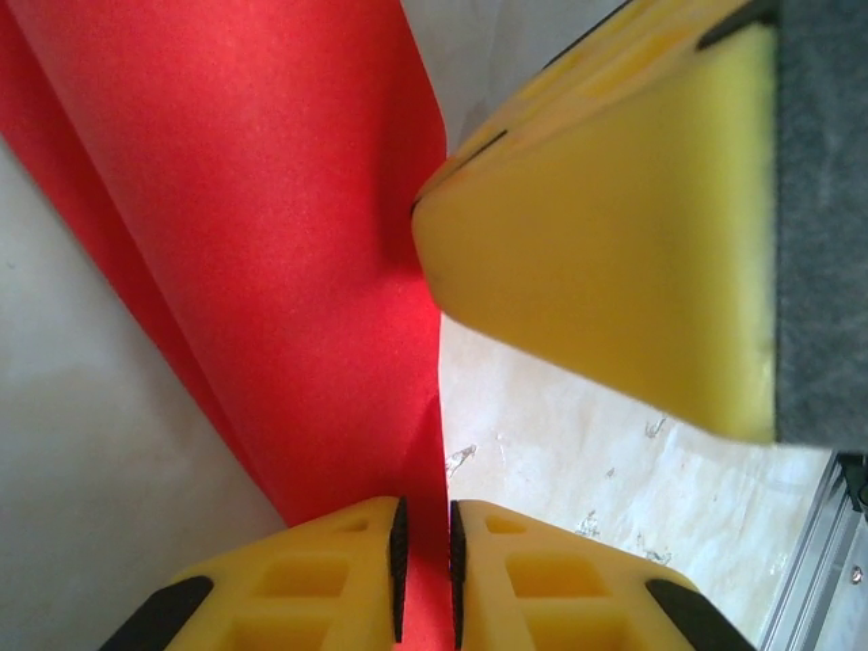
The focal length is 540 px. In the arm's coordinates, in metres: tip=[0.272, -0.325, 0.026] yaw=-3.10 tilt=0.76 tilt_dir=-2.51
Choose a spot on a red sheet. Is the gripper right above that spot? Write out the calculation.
Red sheet: at (236, 152)
Where the gripper would land: (414, 516)
Offset right in the picture ≈ -0.032 m
Offset up in the picture ≈ 0.060 m
Picture right, in the arm's axes = (cos(yaw), sin(yaw)) = (cos(-3.10), sin(-3.10)) = (-0.999, -0.042)
Picture up, in the arm's axes = (-sin(yaw), cos(yaw)) = (0.042, -0.999)
Move = offset right × picture right + offset up × picture up = -0.032 × (-0.999, -0.042) + 0.060 × (0.042, -0.999) = (0.034, -0.059) m
New position = tip + move = (0.272, -0.325) + (0.034, -0.059) = (0.306, -0.384) m
Distance to move = √(0.034² + (-0.059)²) = 0.068 m
Lined up (within 0.02 m)? 0.068 ≥ 0.02, so no
